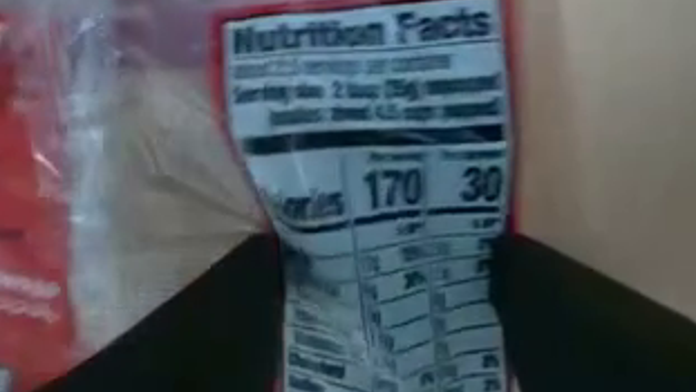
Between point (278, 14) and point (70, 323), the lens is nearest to point (278, 14).
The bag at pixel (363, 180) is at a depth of 0.091 meters.
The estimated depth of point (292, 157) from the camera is 0.092 meters.
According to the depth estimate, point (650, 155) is 0.082 meters from the camera.
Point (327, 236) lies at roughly 0.094 meters from the camera.
